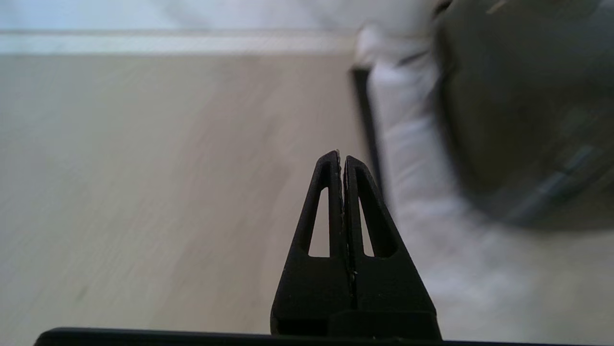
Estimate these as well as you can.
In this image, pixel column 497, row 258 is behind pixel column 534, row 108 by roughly 3 inches.
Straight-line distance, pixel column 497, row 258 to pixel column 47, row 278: 22 inches.
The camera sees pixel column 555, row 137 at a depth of 12 inches.
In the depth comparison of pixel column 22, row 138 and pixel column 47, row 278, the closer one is pixel column 47, row 278.
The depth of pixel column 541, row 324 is 14 inches.
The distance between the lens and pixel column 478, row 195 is 16 inches.
